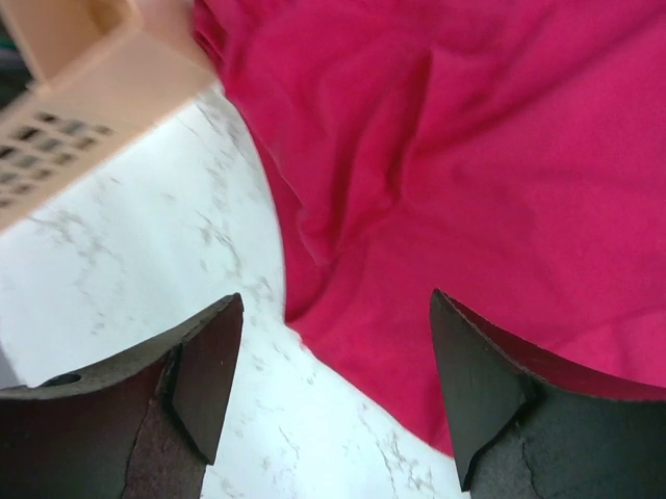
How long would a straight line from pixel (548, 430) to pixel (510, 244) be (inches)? 8 in
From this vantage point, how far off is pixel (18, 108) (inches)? 8 in
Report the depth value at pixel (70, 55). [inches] 9 in
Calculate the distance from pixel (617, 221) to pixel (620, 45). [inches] 4 in
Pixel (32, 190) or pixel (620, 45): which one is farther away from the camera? Pixel (32, 190)
